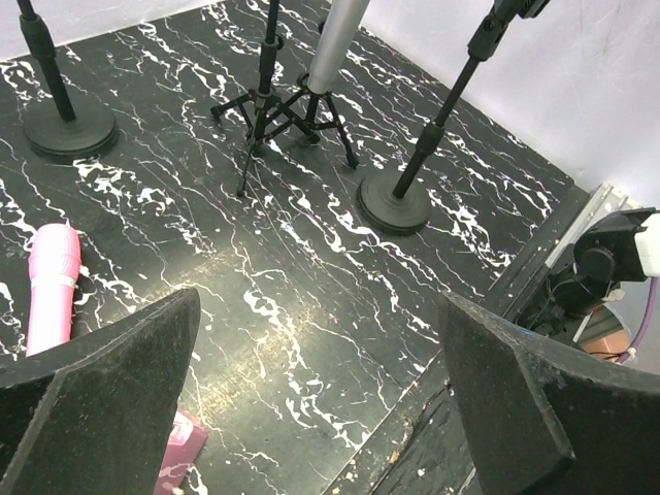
does the pink microphone located at (52, 290) exceed 20 cm in distance from the camera
yes
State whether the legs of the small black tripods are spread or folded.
spread out
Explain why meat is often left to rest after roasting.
Resting lets the juices settle back into the meat so it stays moist when cut.
camera-to-spot at (165, 314) minus camera-to-spot at (515, 363)? No need to be exact.
around 3 cm
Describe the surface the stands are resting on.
black marble-patterned surface with white veins
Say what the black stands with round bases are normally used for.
holding up equipment
